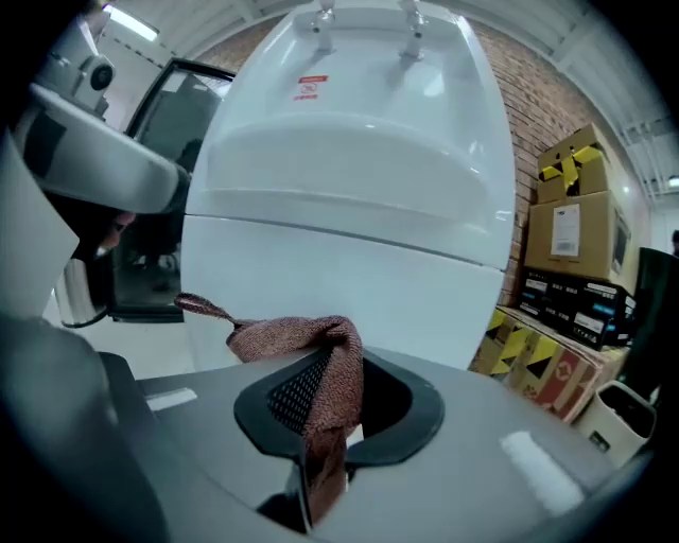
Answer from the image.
Prompt: Tell me how far into the scene the point at (212, 200) sits, measured from the camera.
(A) 2 in (B) 4 in
Response: (B) 4 in

Prompt: Give the range difference of the point at (230, 303) relative to the point at (382, 204). No need to be exact.
Response: 1 in

Prompt: Estimate depth: the point at (270, 191). No need to be exact.
Response: 4 in

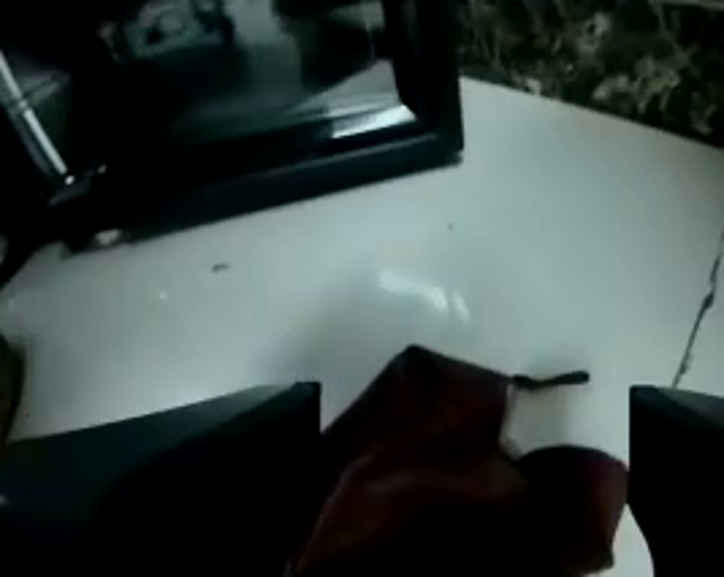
Prompt: Tell me how far into the scene the point at (386, 274) sits, measured from the camera.
(A) 5 in (B) 10 in
Response: (B) 10 in

Prompt: Estimate depth: the point at (253, 77).
(A) 10 in (B) 54 in (C) 18 in (D) 31 in
Response: (A) 10 in

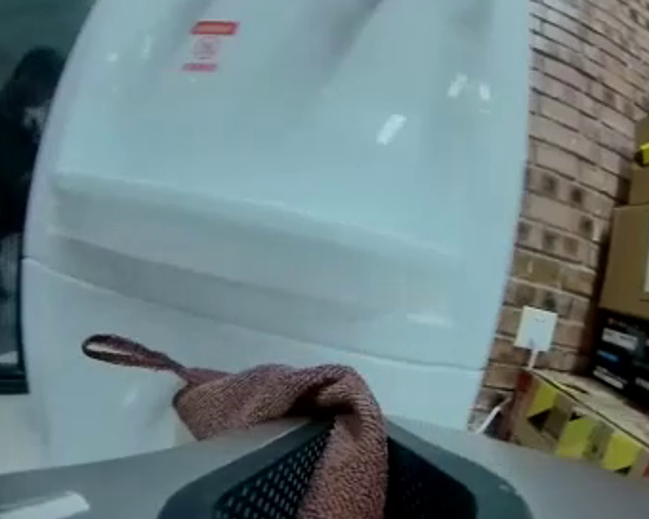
Prompt: Tell me how far into the scene the point at (239, 306) sits, measured from the camera.
(A) 10 in (B) 5 in
Response: (B) 5 in

Prompt: Estimate depth: the point at (315, 84).
(A) 11 in (B) 4 in (C) 6 in
Response: (C) 6 in

